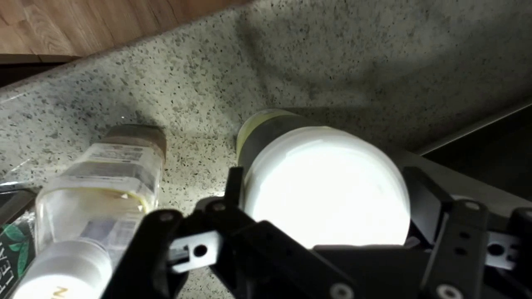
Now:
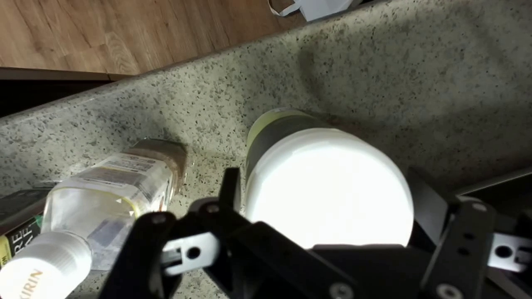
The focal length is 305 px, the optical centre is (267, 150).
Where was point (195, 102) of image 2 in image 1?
[169, 80]
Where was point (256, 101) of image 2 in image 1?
[234, 74]
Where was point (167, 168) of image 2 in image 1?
[156, 154]
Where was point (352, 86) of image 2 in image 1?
[329, 52]
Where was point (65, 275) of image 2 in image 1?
[93, 287]
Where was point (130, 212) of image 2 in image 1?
[139, 207]
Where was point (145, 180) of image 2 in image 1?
[142, 170]
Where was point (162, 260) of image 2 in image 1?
on the gripper
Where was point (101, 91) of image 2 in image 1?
[55, 74]
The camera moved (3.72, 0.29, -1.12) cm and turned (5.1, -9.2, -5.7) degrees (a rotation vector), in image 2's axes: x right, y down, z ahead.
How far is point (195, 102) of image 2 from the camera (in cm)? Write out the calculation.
In image 1: (169, 80)
Lens distortion: small
With the camera's turn undone = (169, 80) rotated by (-5.1, 9.2, 5.7) degrees = (228, 104)
Shift in x = 228 - 195 = 33 px
Pixels from centre = 228 - 267 = -39 px
Depth = (focal length * move right - pixels from centre * move ahead) / shift = (305 * 3.72 - (-39) * (-1.12)) / 33 = (1134.6 - 43.68) / 33 = 1090.92 / 33 = 33.1 cm
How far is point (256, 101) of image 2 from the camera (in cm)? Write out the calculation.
In image 1: (234, 74)
Lens distortion: small
With the camera's turn undone = (234, 74) rotated by (-5.1, 9.2, 5.7) degrees = (289, 102)
Shift in x = 289 - 256 = 33 px
Pixels from centre = 289 - 267 = 22 px
Depth = (focal length * move right - pixels from centre * move ahead) / shift = (305 * 3.72 - 22 * (-1.12)) / 33 = (1134.6 - (-24.64)) / 33 = 1159.24 / 33 = 35.1 cm
